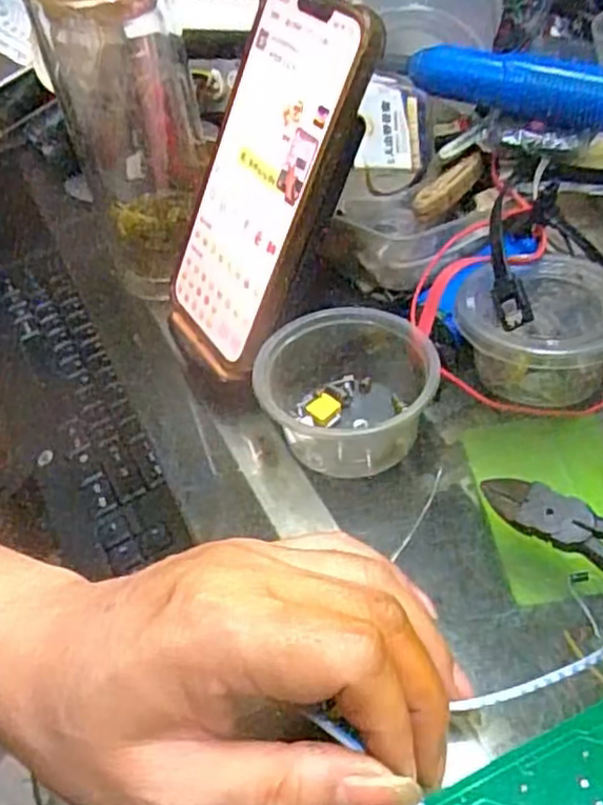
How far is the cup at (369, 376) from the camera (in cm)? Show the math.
Edge pixels: (251, 383), (440, 383)
Real size: about 8.5 cm
Apparent size = 440 - 251 = 189 px
Focal length: about 740 px
Distance = focal length * real size / apparent size = 740 * 8.5 / 189 = 33.3 cm
